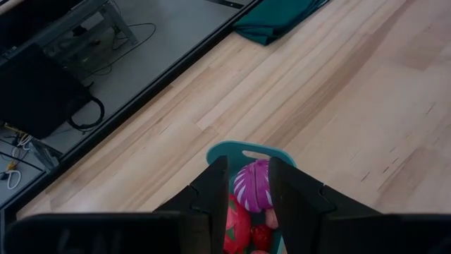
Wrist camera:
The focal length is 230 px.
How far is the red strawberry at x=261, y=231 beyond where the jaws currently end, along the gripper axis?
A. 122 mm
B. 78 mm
B
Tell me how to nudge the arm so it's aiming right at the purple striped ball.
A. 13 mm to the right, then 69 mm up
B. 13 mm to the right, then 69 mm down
B
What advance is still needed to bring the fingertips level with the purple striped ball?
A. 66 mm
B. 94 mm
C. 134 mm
B
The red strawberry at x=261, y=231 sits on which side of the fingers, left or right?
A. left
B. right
B
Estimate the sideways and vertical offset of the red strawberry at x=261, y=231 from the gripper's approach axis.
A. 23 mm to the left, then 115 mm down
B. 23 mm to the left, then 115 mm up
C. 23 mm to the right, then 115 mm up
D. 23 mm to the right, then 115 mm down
D
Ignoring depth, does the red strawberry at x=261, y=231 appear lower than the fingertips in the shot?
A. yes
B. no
A
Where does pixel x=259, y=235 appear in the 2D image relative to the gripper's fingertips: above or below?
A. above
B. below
B
